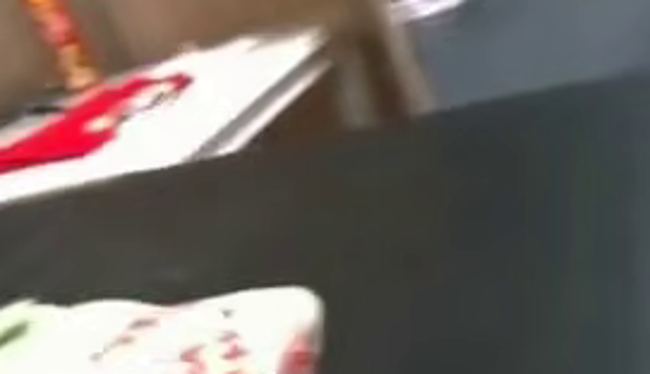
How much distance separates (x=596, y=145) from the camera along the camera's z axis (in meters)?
0.525

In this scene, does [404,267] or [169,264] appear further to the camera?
[169,264]

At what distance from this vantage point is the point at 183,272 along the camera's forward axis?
536mm

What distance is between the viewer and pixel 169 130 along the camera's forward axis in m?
1.040

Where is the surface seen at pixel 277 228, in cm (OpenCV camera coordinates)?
(-3.4, 3.1, 55.9)

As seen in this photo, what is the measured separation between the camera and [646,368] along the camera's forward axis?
0.314 m

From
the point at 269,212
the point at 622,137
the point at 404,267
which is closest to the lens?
the point at 404,267

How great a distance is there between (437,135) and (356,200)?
10.4 cm

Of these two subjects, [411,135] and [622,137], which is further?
[411,135]

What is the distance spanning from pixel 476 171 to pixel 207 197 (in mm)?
233

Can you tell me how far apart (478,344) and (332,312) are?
0.312 feet

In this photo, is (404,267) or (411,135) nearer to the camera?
(404,267)

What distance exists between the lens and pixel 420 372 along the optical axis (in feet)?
1.162

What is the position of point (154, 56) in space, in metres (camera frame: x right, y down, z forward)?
(-0.344, -0.258, 1.634)

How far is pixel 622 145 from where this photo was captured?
513 millimetres

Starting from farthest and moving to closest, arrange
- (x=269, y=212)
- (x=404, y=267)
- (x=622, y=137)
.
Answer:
(x=269, y=212)
(x=622, y=137)
(x=404, y=267)

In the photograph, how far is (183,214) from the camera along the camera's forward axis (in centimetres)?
64.1

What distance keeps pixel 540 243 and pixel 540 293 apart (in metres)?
0.053

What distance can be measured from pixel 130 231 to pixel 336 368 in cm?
31.6

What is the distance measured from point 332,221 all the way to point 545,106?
19.7 cm

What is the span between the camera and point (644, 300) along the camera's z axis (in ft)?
1.167

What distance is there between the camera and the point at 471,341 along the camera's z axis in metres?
0.365

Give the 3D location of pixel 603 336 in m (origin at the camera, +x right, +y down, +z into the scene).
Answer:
(0.122, 0.066, 0.340)
